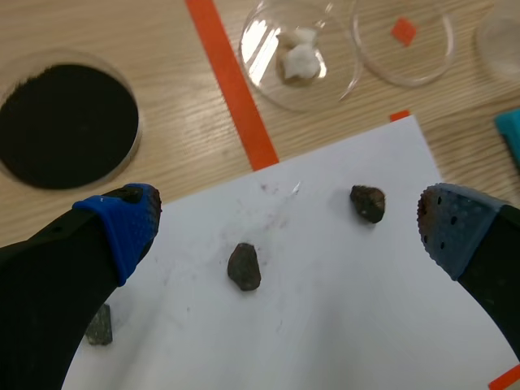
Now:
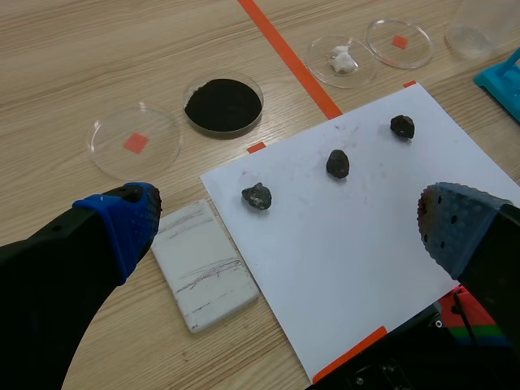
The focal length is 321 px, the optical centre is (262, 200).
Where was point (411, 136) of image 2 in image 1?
[377, 219]
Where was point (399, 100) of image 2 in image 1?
[377, 144]
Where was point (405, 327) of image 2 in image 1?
out of view
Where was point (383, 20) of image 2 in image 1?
out of view
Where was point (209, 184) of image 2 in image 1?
hidden
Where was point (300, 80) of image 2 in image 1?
[221, 85]
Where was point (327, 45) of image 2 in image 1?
[281, 21]
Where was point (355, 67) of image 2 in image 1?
[319, 73]
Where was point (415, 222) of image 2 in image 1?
[346, 368]
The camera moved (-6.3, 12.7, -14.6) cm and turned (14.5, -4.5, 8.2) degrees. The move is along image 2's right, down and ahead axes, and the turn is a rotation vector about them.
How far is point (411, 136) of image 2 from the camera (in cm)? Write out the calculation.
Match in image 1: (377, 219)
Lens distortion: small
Corrected for the turn = (377, 219) rotated by (-14.5, 4.5, -8.2) degrees = (420, 285)
Shift in y = 285 - 136 = 149 px
Pixels from centre = 285 - 200 = 85 px
Depth = (focal length * move down - pixels from centre * move ahead) / shift = (321 * 12.7 - 85 * (-14.6)) / 149 = (4076.7 - (-1241)) / 149 = 5317.7 / 149 = 35.7 cm
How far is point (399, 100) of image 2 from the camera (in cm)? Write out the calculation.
Match in image 1: (377, 144)
Lens distortion: small
Corrected for the turn = (377, 144) rotated by (-14.5, 4.5, -8.2) degrees = (400, 207)
Shift in y = 207 - 100 = 107 px
Pixels from centre = 207 - 200 = 7 px
Depth = (focal length * move down - pixels from centre * move ahead) / shift = (321 * 12.7 - 7 * (-14.6)) / 107 = (4076.7 - (-102.2)) / 107 = 4178.9 / 107 = 39.1 cm
